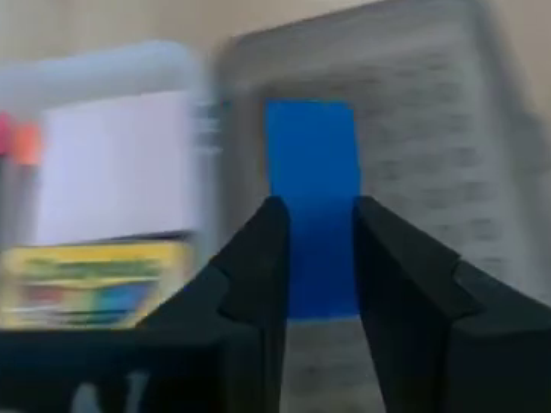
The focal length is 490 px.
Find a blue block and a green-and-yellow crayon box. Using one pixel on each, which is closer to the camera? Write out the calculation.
Blue block: at (313, 149), depth ≈ 10.6 cm
Green-and-yellow crayon box: at (87, 286), depth ≈ 20.1 cm
Compare the depths: 10.6 < 20.1
Closer: blue block
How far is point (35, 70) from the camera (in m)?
0.272
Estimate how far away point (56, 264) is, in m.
0.208
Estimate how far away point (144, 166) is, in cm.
23.9
